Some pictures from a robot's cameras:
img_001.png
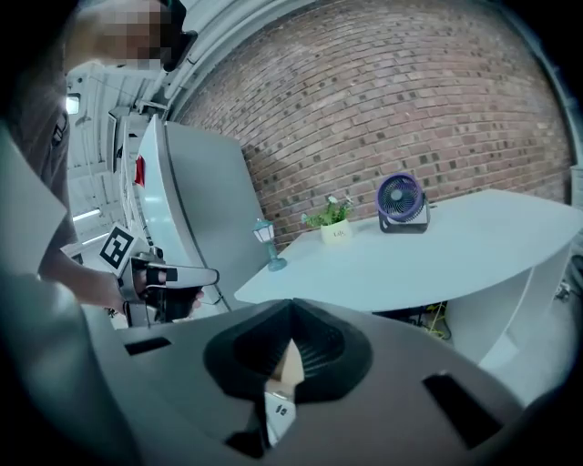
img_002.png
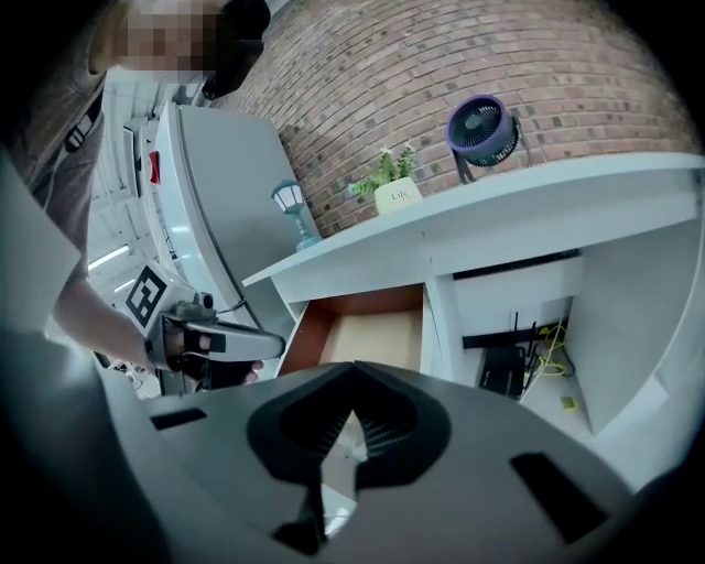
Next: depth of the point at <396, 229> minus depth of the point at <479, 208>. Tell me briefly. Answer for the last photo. Approximately 5.0 centimetres.
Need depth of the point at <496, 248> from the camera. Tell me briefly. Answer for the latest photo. 14.5 centimetres.
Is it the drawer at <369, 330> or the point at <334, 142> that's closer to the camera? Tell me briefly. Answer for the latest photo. The drawer at <369, 330> sits closer.
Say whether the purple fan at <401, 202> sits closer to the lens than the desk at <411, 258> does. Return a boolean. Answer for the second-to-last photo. False
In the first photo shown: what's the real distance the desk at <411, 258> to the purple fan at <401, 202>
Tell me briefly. I'd say 18.7 centimetres.
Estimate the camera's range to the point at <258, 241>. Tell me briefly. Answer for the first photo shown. Looks like 79.9 centimetres.
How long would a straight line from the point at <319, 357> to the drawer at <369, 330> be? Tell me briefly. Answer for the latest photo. It comes to 14.4 centimetres.
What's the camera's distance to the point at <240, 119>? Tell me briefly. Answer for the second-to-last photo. About 80.8 centimetres from the camera.
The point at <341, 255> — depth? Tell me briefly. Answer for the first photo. Around 41.9 centimetres.
